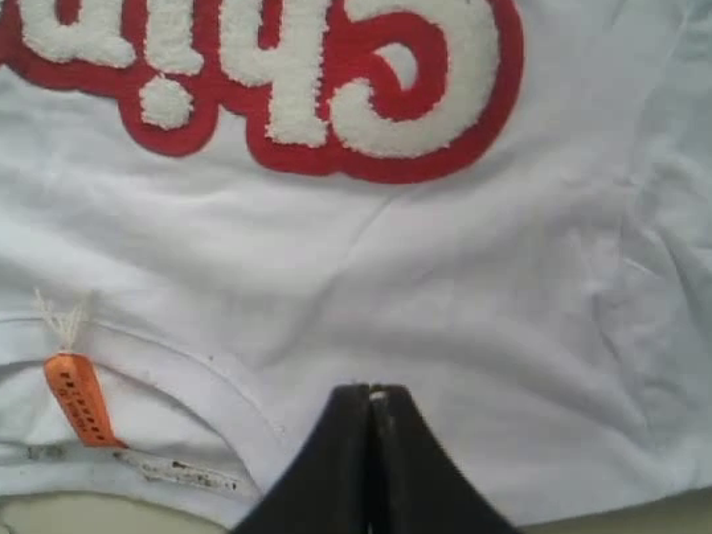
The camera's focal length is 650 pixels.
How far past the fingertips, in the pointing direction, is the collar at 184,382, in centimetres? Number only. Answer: 14.0
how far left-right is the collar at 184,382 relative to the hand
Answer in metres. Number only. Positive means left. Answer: 0.079
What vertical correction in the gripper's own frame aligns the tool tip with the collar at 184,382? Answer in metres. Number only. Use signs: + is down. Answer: 0.074
